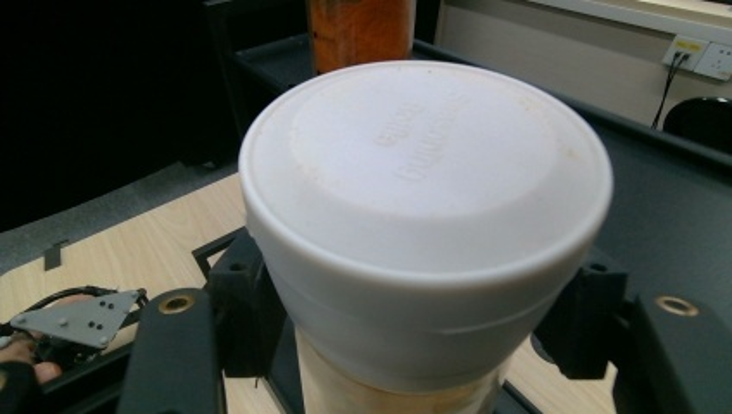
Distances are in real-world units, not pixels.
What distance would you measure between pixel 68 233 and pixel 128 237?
101.9cm

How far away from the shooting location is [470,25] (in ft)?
5.100

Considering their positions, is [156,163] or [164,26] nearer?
[164,26]

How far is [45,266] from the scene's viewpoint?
518 millimetres

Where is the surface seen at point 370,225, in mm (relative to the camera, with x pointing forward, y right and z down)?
(51, 1, 3)

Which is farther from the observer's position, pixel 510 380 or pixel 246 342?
pixel 510 380

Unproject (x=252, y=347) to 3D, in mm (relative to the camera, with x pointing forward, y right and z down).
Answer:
(75, -22, 28)

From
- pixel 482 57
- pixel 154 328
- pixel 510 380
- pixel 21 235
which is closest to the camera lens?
pixel 154 328

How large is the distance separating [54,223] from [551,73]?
191.5cm

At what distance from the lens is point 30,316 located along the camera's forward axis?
1.031 feet

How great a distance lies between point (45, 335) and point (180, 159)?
1.267 meters

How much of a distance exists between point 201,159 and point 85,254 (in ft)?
3.485

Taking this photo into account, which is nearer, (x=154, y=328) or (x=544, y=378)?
(x=154, y=328)

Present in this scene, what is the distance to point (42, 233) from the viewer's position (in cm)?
129.6

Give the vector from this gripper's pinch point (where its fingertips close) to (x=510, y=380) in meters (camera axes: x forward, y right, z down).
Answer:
(0.265, 0.138, 0.169)

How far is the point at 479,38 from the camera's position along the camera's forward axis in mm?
1562

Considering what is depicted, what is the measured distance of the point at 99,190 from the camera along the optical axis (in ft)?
4.434

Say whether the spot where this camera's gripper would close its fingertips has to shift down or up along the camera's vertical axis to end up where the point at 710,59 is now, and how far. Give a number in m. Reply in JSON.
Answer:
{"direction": "up", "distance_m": 0.426}

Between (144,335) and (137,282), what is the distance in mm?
510

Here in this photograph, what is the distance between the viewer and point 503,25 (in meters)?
1.456

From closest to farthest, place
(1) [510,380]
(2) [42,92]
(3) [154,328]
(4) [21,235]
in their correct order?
(3) [154,328] < (1) [510,380] < (2) [42,92] < (4) [21,235]

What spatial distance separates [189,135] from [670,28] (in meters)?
1.622

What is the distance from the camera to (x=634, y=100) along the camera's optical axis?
4.180 feet

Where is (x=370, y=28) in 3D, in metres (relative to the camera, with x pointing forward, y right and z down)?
(0.189, 0.003, -0.090)

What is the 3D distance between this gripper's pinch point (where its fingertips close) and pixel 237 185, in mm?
577

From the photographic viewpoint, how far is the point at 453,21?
63.19 inches

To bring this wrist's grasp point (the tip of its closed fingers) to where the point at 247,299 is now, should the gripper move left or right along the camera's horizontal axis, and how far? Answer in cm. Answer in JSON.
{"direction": "left", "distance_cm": 3.1}
